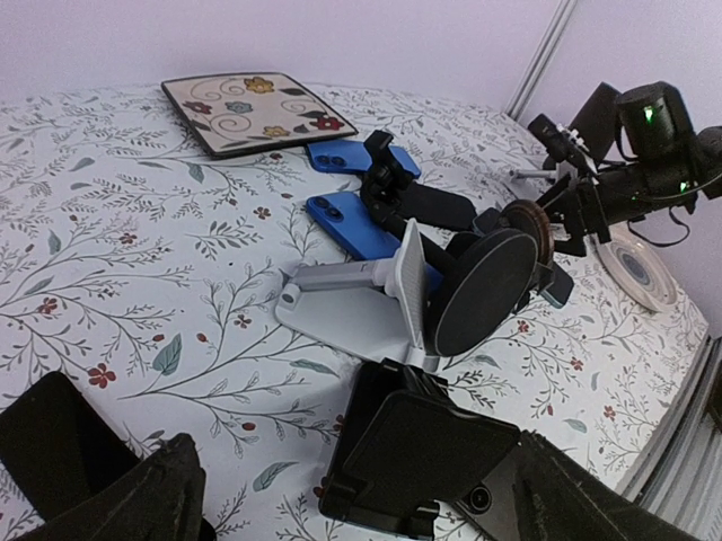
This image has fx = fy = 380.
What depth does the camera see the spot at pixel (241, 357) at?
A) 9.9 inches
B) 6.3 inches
A
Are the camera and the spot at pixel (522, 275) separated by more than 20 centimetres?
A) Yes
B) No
A
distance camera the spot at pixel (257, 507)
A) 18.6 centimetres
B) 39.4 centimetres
A
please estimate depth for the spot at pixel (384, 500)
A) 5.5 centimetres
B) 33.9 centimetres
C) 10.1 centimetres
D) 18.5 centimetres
D
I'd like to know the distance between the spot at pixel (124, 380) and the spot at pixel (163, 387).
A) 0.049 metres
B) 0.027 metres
B
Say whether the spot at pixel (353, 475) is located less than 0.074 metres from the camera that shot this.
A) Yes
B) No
B
